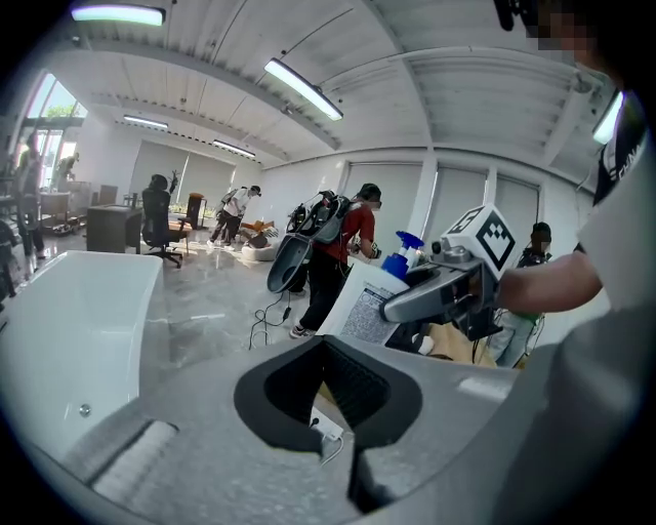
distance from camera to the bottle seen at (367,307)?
0.16 metres.
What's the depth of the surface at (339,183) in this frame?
3.10 metres.
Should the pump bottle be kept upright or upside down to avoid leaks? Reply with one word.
Upright
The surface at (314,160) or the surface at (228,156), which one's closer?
The surface at (314,160).
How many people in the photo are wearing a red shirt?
One person is wearing a red shirt.
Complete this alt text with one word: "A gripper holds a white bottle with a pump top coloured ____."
Blue
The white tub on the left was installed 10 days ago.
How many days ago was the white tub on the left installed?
It was installed 10 days ago.
